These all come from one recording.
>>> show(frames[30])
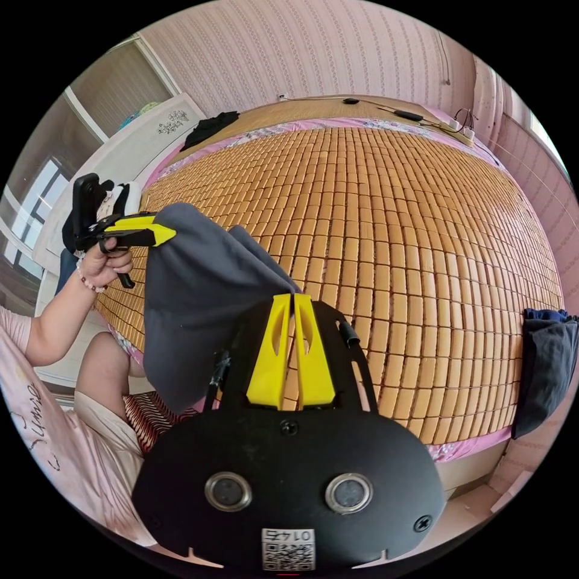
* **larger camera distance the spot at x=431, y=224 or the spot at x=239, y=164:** the spot at x=239, y=164
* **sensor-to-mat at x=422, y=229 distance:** 22 centimetres
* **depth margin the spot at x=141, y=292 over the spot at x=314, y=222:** 8 centimetres
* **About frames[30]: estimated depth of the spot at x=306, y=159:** 36 centimetres
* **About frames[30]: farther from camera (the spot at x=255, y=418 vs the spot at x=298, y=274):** the spot at x=298, y=274
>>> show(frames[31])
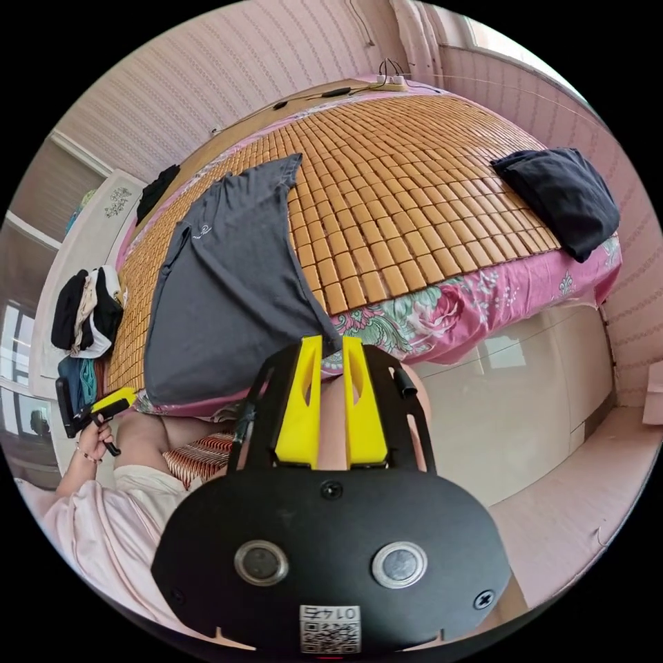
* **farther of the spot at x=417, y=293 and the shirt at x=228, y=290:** the shirt at x=228, y=290
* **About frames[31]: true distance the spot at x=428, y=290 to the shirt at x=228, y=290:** 30 centimetres
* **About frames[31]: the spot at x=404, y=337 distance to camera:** 22 centimetres
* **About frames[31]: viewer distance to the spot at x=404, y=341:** 22 centimetres
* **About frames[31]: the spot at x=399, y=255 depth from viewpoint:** 22 centimetres
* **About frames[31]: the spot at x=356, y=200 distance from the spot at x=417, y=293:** 18 centimetres
